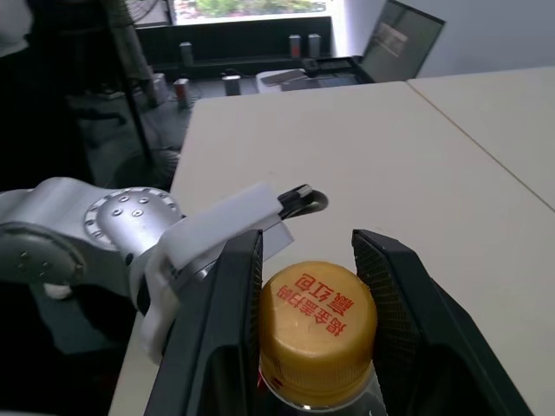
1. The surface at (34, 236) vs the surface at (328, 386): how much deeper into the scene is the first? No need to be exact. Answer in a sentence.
The difference in camera distance, the surface at (34, 236) minus the surface at (328, 386), is 13 cm.
